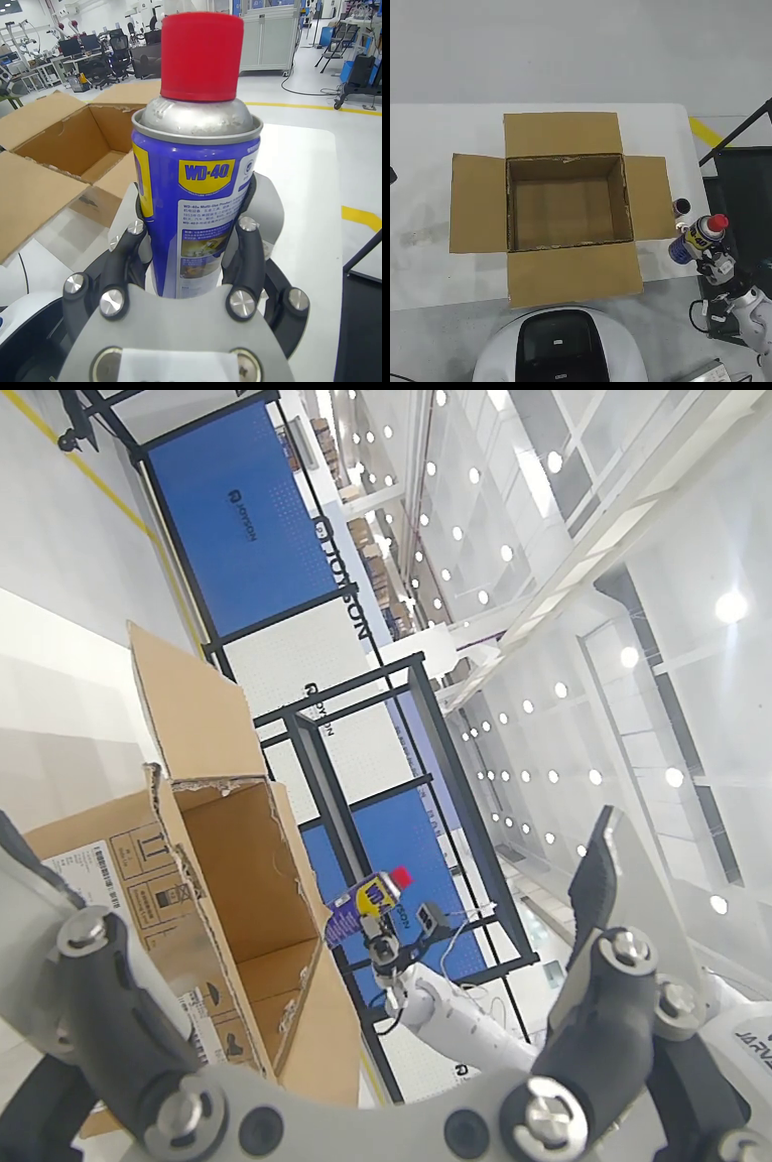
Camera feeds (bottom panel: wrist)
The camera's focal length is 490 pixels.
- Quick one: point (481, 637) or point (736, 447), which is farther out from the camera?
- In this photo, of point (736, 447) and point (481, 637), the more distant one is point (481, 637).
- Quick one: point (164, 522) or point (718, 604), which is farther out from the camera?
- In this photo, of point (718, 604) and point (164, 522), the more distant one is point (718, 604).
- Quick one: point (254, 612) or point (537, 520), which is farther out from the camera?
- In this photo, of point (537, 520) and point (254, 612), the more distant one is point (537, 520).
